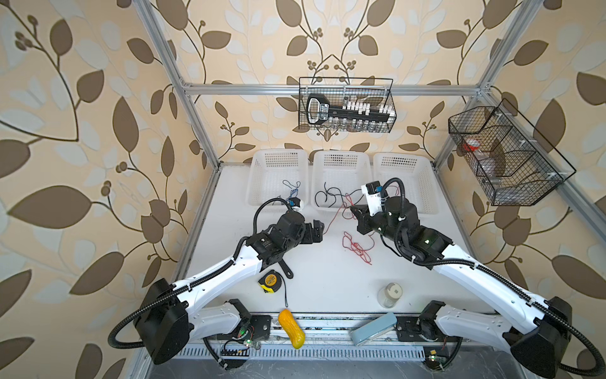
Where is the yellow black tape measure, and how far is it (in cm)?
(270, 282), 81.8 cm
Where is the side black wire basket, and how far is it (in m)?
(516, 165), 0.733 m
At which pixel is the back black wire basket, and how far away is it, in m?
(326, 104), 0.833 m
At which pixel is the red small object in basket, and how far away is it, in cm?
(472, 148), 82.2 cm
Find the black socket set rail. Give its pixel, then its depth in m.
(319, 108), 0.848 m
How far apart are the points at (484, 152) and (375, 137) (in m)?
0.444
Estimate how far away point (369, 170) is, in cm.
106.1
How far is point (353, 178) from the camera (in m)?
1.166
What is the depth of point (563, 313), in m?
0.396
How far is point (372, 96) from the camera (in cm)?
93.7
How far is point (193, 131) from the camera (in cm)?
106.5
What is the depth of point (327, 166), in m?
1.175
